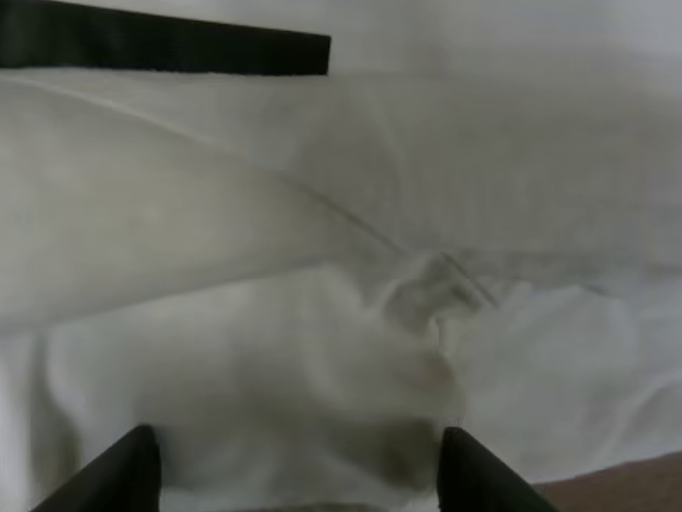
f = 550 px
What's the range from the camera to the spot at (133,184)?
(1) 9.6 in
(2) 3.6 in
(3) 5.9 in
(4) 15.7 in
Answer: 2
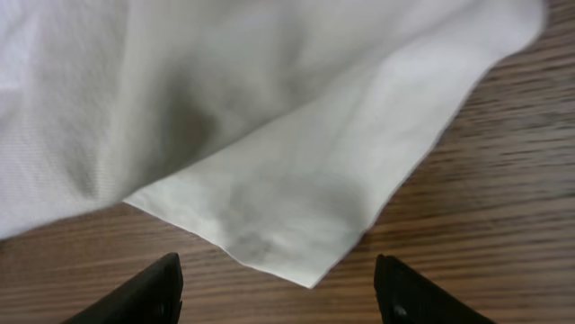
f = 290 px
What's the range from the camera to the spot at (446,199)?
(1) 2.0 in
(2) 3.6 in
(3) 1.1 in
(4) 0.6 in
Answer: 2
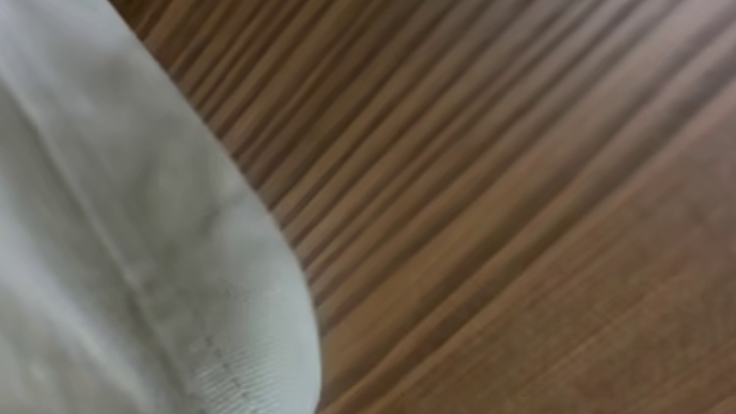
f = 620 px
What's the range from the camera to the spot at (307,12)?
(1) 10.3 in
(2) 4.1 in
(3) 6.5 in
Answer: 3
